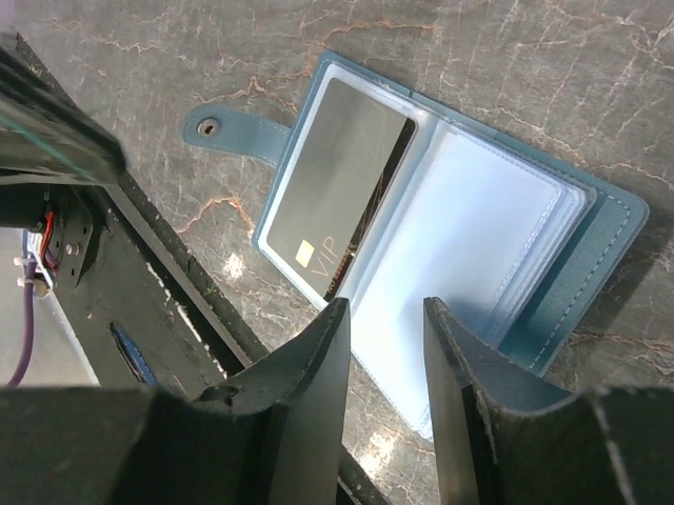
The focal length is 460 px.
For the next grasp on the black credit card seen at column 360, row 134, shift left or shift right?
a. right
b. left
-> b
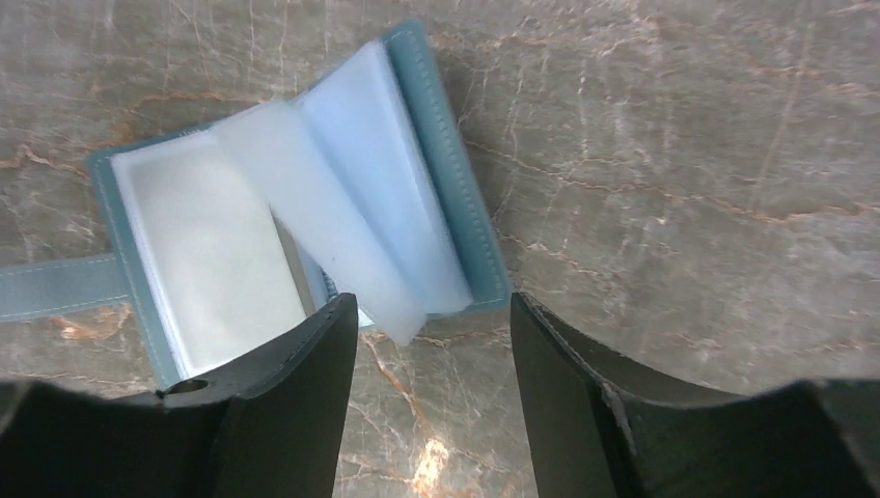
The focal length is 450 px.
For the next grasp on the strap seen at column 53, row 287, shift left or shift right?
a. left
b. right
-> a
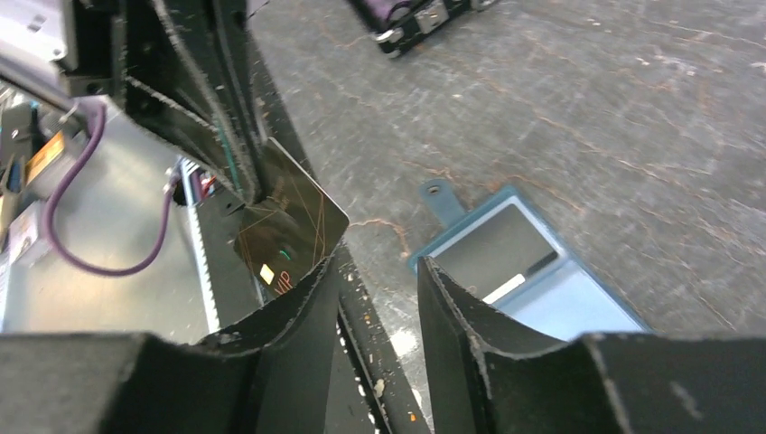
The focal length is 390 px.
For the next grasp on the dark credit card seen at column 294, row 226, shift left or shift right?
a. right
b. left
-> b
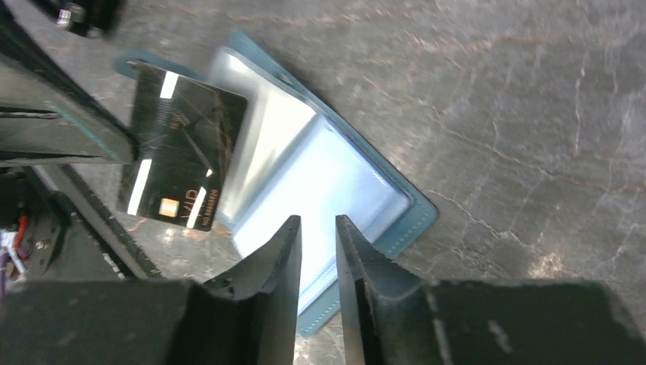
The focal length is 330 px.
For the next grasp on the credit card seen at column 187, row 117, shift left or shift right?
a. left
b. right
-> a
